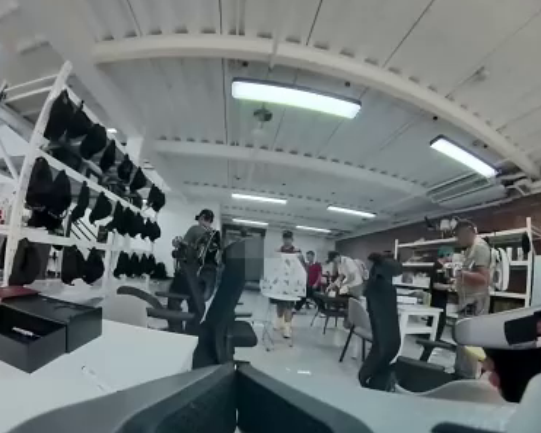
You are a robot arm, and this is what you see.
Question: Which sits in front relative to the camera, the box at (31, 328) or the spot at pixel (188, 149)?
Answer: the box at (31, 328)

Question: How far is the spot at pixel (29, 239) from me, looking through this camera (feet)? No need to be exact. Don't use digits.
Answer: two feet

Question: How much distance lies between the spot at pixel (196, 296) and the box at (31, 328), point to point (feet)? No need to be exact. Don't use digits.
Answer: four feet

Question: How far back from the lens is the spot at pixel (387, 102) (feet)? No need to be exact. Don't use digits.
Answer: eight feet

